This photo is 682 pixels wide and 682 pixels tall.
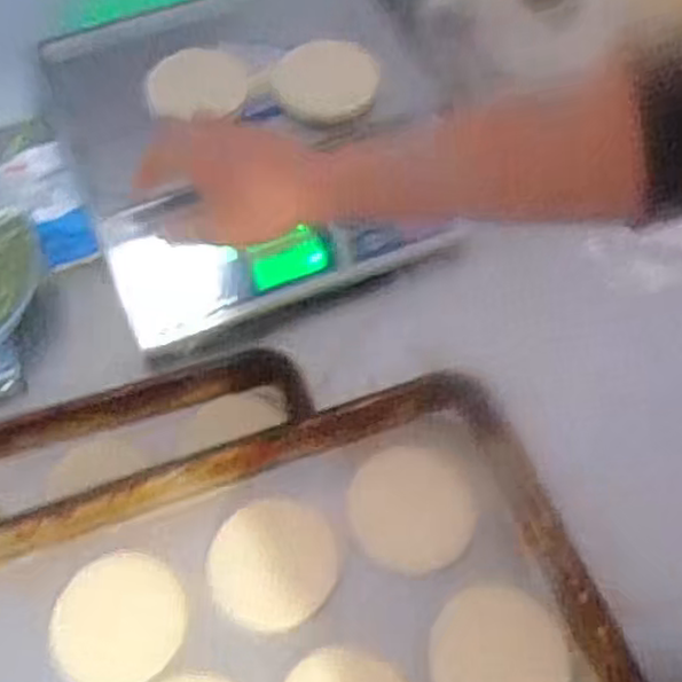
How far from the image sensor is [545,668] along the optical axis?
1.851 ft

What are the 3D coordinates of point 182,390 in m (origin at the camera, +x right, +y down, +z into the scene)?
(-0.143, 0.045, 0.732)

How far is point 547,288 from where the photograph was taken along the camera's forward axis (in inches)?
31.13

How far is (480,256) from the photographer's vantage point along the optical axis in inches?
30.33

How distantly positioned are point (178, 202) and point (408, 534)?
32.5cm

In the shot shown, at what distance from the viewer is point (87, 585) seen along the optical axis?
1.863 feet

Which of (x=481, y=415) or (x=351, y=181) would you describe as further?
(x=481, y=415)

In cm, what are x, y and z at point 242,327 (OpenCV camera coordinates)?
(-8.9, -1.2, 73.5)

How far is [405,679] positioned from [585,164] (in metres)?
0.371

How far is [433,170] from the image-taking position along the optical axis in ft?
1.848

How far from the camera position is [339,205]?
57.7 cm

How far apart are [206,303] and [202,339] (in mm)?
36

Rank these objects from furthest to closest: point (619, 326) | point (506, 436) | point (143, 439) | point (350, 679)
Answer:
point (619, 326) → point (143, 439) → point (506, 436) → point (350, 679)

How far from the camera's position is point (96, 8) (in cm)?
113.7

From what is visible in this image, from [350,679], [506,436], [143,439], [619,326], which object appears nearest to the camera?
[350,679]

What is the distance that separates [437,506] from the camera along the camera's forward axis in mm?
603

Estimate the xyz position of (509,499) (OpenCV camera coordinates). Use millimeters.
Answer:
(123, 116, 602)

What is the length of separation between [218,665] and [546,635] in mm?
230

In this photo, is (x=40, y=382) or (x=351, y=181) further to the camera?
(x=40, y=382)

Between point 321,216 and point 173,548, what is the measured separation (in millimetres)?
266

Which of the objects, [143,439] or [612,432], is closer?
[143,439]

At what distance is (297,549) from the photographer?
59.1 centimetres

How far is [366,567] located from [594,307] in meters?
0.364
